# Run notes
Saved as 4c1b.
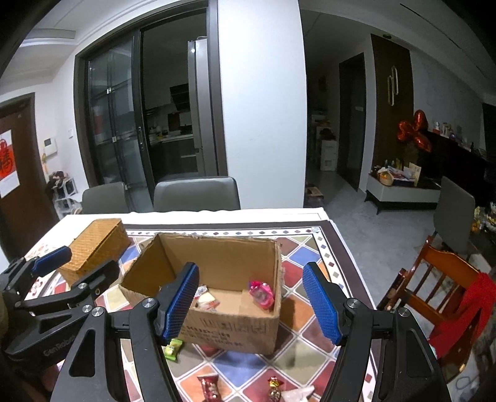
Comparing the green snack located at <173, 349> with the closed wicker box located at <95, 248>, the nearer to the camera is the green snack.
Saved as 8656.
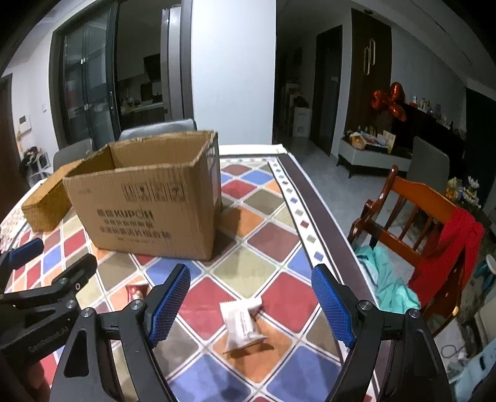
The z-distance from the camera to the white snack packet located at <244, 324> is 16.8 centimeters.
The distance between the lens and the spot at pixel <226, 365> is 15.4 centimeters.
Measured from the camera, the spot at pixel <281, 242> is 30.0 centimeters away.
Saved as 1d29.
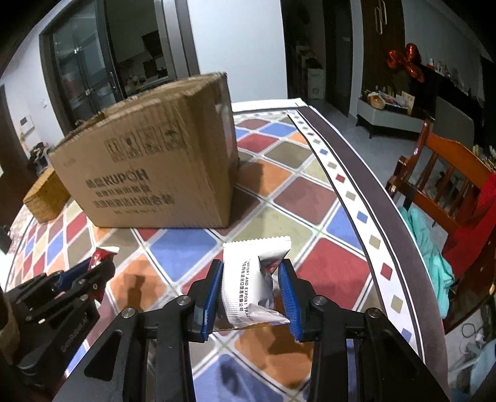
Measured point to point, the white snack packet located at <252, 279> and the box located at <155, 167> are 12.6 centimeters apart.
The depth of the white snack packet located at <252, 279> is 9.4 centimeters.
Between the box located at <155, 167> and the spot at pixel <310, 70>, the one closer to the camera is the box located at <155, 167>.
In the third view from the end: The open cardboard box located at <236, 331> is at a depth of 20.8 centimeters.
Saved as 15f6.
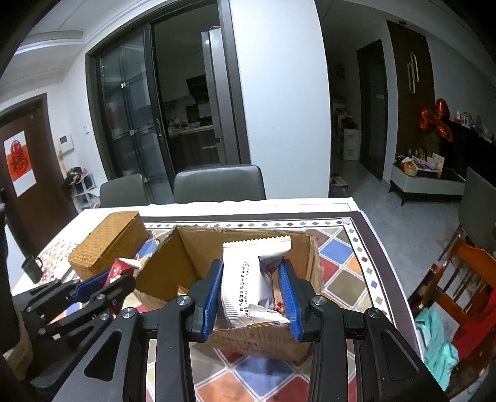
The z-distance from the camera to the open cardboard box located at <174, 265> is 30.5 centimeters.
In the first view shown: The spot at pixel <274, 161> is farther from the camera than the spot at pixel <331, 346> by 111.5 centimeters.
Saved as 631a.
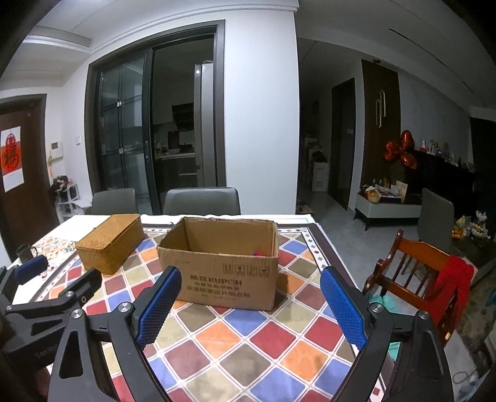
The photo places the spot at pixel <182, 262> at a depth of 33.3 centimeters.
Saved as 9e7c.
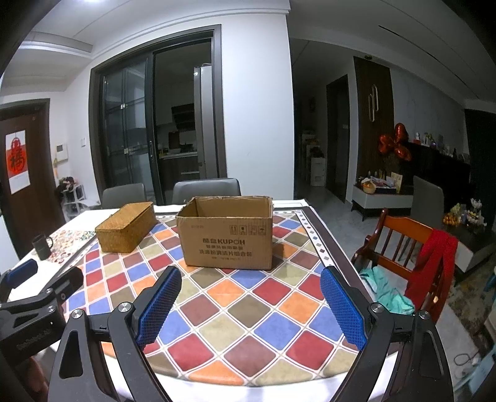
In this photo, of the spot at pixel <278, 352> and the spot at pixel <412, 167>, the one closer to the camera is the spot at pixel <278, 352>.
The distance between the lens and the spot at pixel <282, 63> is 124.6 centimeters.
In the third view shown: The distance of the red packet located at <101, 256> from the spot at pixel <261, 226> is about 17.6 centimeters.
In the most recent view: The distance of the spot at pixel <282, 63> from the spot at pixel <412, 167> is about 232.4 centimeters.
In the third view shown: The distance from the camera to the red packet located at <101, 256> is 13.9 centimeters.
